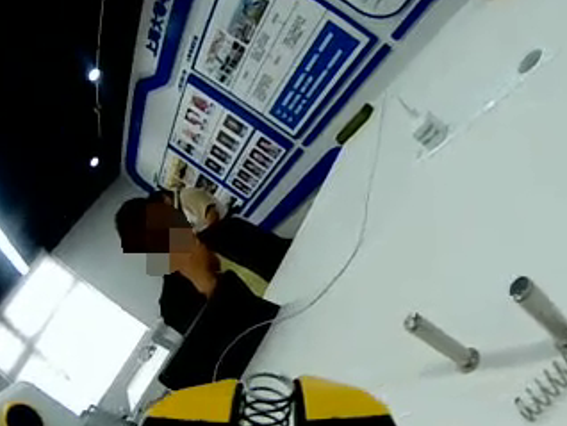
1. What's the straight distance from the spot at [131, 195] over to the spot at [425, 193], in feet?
16.6 feet
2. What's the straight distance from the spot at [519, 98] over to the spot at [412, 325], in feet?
0.9 feet
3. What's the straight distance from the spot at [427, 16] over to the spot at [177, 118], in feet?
8.3 feet
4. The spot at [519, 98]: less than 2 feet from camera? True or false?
true
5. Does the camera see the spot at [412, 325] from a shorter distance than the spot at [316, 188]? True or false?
true
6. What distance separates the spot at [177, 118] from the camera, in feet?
11.5 feet
